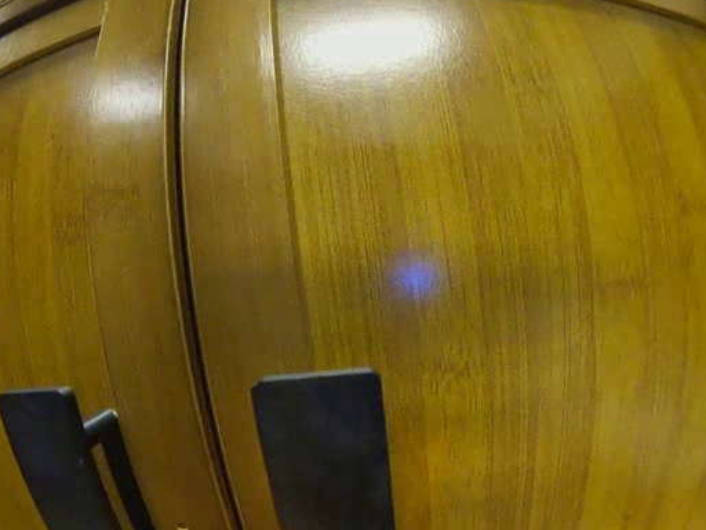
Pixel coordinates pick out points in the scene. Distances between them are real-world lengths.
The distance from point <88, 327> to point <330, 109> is 4.6 inches.
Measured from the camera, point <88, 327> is 5.2 inches away.
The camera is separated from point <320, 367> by 5.3 inches.
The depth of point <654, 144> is 5.3 inches.
